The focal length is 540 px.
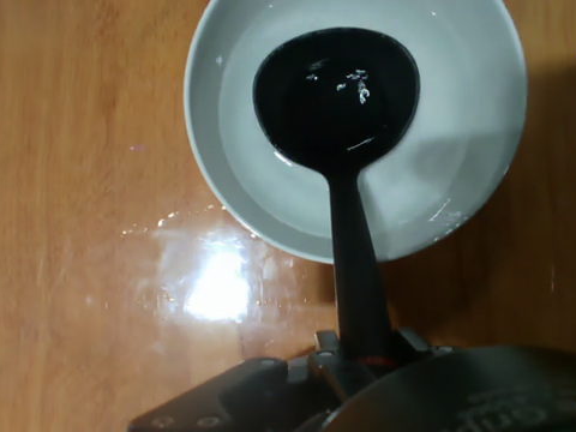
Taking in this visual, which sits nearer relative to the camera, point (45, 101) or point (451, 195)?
point (451, 195)

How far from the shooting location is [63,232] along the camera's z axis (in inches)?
14.73

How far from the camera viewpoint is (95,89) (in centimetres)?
37.5

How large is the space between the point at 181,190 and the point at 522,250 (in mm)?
232

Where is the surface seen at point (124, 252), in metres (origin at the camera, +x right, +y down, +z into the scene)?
(-0.113, 0.025, 0.372)

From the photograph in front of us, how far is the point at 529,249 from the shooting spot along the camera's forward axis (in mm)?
366

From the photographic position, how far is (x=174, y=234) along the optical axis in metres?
0.372

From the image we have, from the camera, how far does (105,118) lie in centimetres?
37.5

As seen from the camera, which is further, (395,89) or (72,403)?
(72,403)

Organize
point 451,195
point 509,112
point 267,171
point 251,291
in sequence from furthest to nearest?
point 251,291
point 267,171
point 451,195
point 509,112

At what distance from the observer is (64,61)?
14.82 inches

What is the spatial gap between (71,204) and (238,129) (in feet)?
0.435

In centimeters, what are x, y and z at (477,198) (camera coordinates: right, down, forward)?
(10.1, -0.9, 29.3)

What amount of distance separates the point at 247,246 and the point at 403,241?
112 mm

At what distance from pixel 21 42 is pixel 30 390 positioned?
0.796ft

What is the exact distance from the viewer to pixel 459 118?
34.0 centimetres

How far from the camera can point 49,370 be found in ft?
1.220

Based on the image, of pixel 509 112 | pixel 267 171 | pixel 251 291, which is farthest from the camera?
pixel 251 291

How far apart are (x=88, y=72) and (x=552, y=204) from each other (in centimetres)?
32.7

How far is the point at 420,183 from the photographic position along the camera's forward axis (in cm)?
34.8

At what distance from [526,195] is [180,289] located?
0.789ft

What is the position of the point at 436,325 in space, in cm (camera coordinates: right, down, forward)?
(9.9, 7.3, 36.6)

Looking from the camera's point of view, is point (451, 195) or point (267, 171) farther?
point (267, 171)
